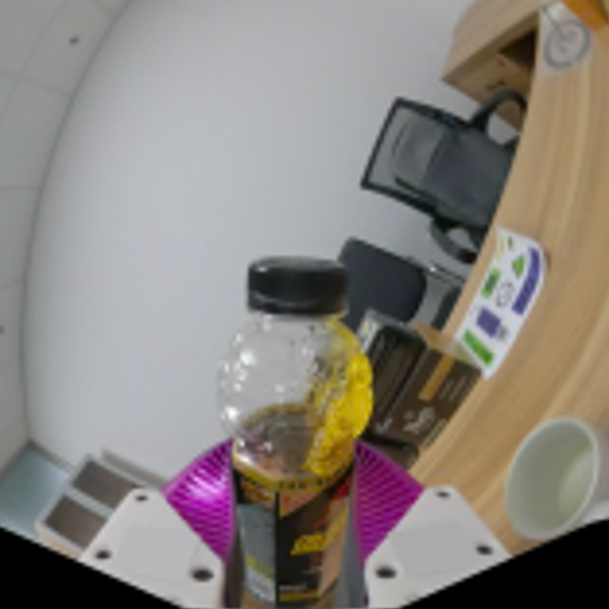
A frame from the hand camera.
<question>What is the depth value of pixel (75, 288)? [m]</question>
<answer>1.68</answer>
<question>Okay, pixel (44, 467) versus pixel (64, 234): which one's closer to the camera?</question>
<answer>pixel (64, 234)</answer>
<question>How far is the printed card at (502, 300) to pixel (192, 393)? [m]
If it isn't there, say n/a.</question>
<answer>1.76</answer>
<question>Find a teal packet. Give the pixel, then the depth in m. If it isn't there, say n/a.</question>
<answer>n/a</answer>
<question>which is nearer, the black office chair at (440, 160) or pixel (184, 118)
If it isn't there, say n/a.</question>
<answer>black office chair at (440, 160)</answer>
